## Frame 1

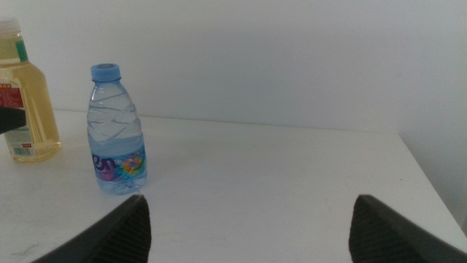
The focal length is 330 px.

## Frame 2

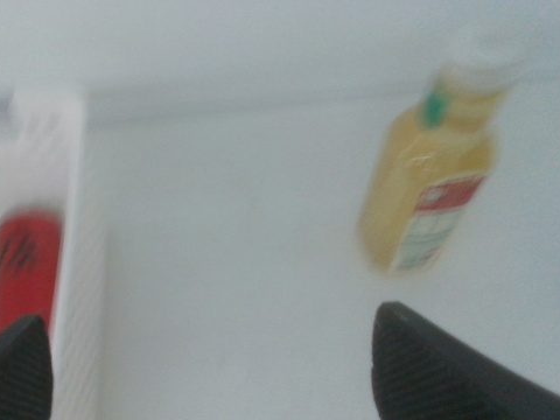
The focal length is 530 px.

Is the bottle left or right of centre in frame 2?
right
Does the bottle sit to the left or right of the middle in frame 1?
left
